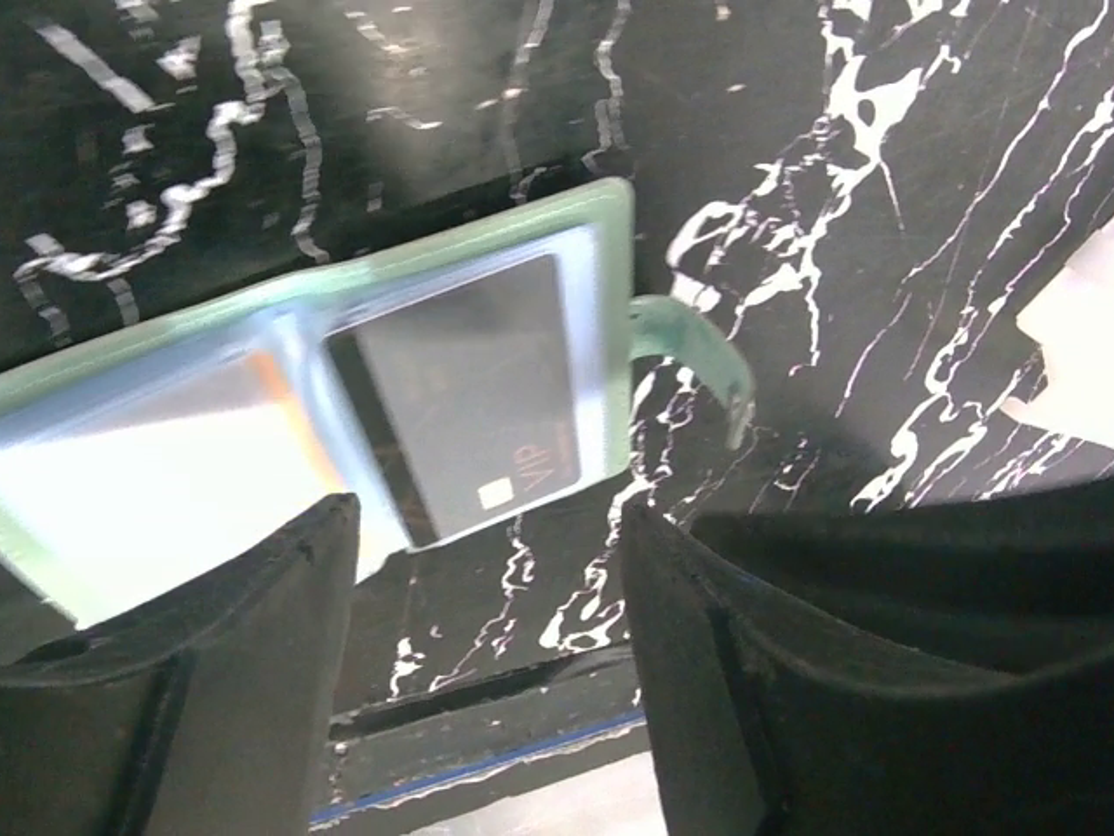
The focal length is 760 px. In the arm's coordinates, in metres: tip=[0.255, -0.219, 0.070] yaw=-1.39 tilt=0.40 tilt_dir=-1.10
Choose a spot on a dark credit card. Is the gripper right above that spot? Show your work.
Dark credit card: pixel (470, 394)
Spot straight below the gripper: (424, 396)
Gap right in the image ≈ 0.012 m
Gap up in the image ≈ -0.003 m
Image right, in the arm's axes = (cos(yaw), sin(yaw)) = (cos(-1.39), sin(-1.39)) = (0.180, -0.984)
Image up, in the arm's axes = (-sin(yaw), cos(yaw)) = (0.984, 0.180)
Move = gap right × image right + gap up × image up = 0.012 × (0.180, -0.984) + (-0.003) × (0.984, 0.180) = (-0.001, -0.012) m
Goal = tip + move = (0.255, -0.219) + (-0.001, -0.012) = (0.254, -0.231) m
Distance to move = √((-0.001)² + (-0.012)²) = 0.012 m
Lined up (within 0.02 m)? 0.012 < 0.02, so yes
